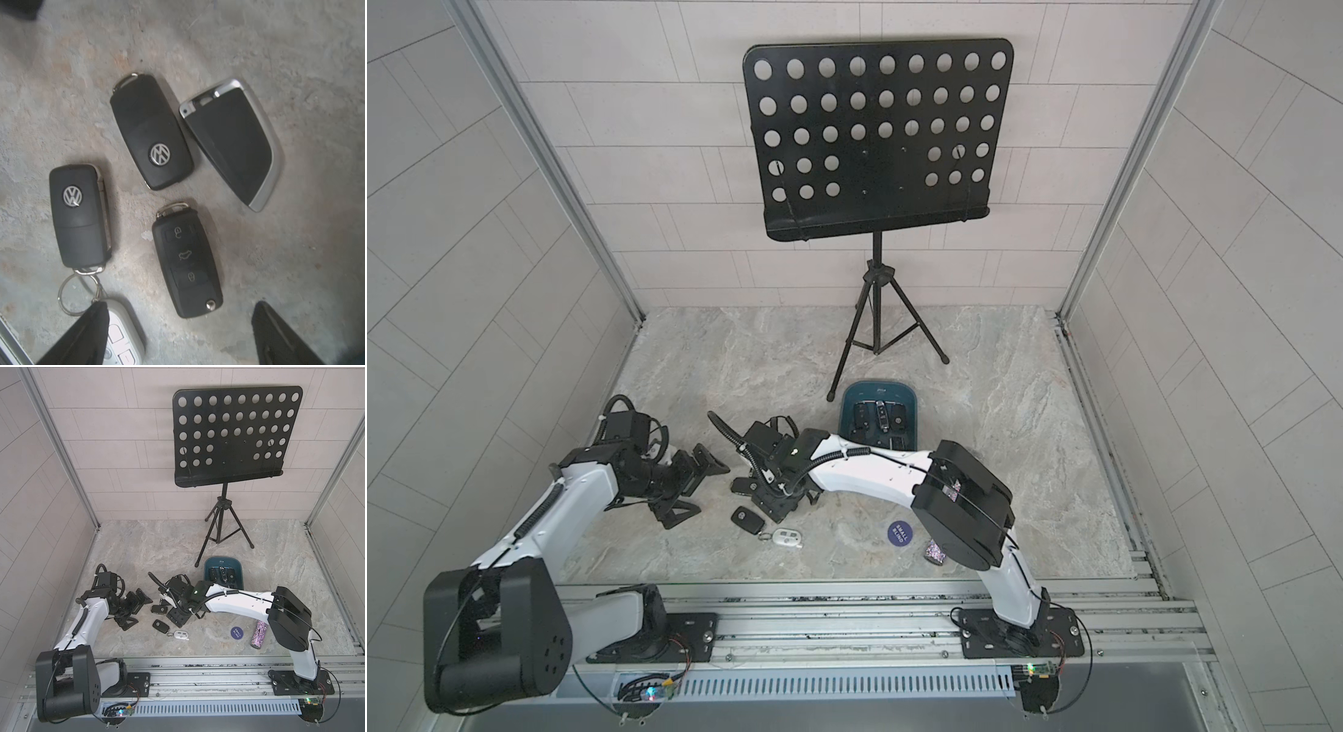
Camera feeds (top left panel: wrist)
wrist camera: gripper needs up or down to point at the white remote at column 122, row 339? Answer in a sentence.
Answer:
In the wrist camera frame, the gripper points at the white remote at column 122, row 339 by going down.
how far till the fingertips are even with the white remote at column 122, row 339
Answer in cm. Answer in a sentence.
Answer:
The axial distance from the jaws to the white remote at column 122, row 339 is 2.6 centimetres.
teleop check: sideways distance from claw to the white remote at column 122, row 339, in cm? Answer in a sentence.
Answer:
With respect to the gripper tips, the lateral displacement of the white remote at column 122, row 339 is 4.2 centimetres to the left.
